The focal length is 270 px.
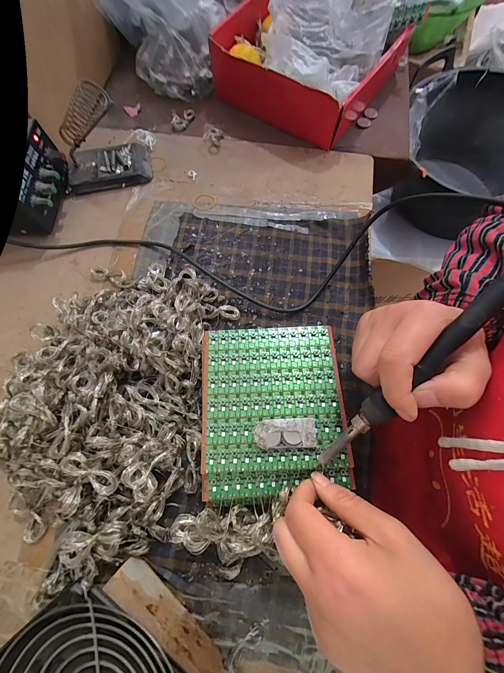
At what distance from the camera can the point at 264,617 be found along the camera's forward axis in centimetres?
22.7

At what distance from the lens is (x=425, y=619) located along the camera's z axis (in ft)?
0.447

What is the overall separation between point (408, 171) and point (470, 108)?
0.431m

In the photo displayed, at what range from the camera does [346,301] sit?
316 mm

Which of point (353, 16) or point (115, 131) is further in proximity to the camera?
point (115, 131)

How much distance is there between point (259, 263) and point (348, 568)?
0.953 feet

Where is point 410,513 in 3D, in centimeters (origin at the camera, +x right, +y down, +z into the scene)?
(15.8, 17.6, 26.9)

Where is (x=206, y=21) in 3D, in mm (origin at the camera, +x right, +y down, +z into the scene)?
(-61, -422, 364)

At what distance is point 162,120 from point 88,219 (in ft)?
0.657

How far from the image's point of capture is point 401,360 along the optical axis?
6.57 inches

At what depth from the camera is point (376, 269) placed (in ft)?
2.247

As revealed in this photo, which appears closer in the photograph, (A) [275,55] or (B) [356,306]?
(B) [356,306]

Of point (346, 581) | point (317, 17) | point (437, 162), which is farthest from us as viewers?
point (437, 162)

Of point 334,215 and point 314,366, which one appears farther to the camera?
point 334,215

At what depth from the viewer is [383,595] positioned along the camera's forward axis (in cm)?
13.8

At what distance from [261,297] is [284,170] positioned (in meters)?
0.199

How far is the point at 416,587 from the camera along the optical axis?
0.475ft

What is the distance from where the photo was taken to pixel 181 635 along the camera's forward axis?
206mm

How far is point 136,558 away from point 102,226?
1.224ft

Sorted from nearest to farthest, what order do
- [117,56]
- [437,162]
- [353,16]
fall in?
[353,16], [117,56], [437,162]

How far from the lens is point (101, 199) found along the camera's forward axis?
371 mm

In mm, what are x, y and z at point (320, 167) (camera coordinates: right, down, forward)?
(97, -240, 384)

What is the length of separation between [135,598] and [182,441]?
0.114 meters
